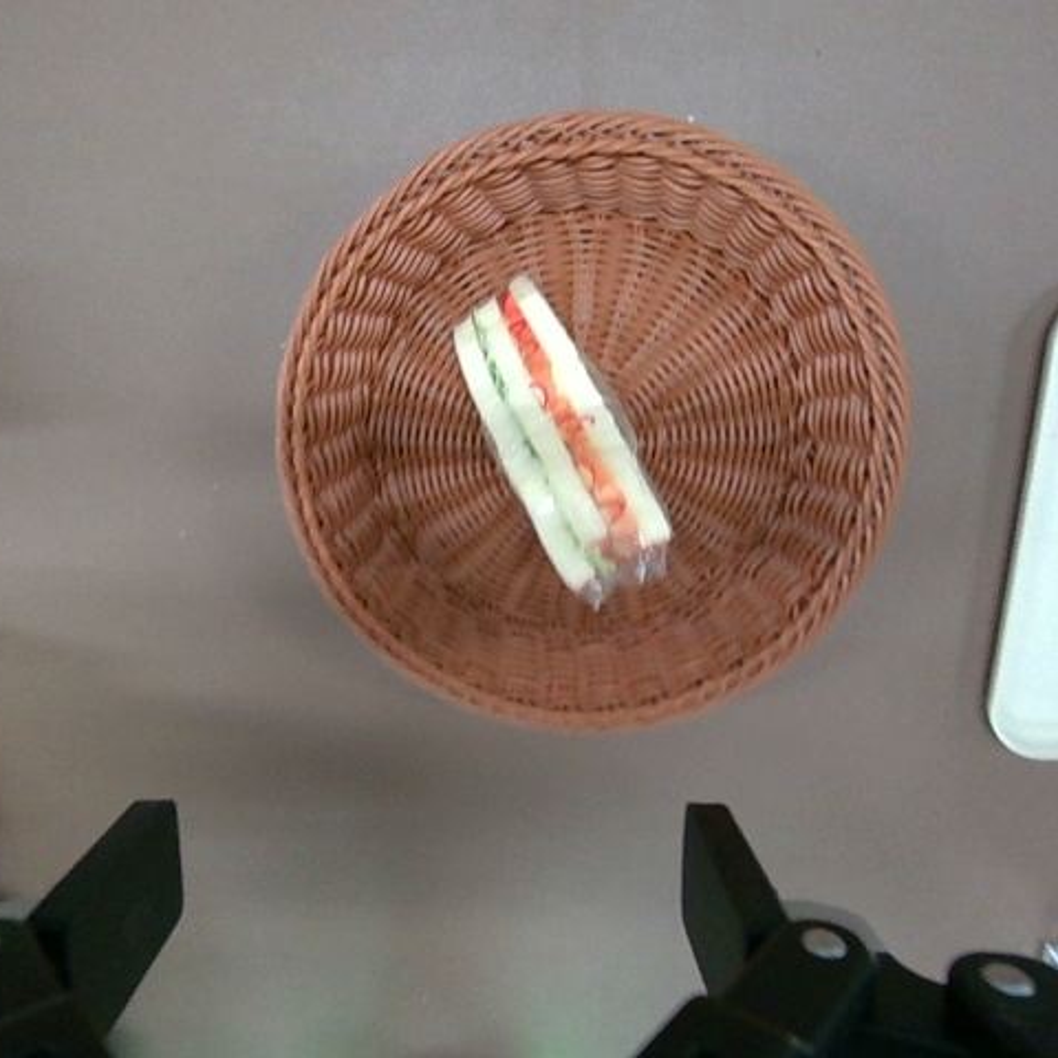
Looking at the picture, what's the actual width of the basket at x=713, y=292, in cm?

28.7 cm

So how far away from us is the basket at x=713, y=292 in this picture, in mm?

411 mm

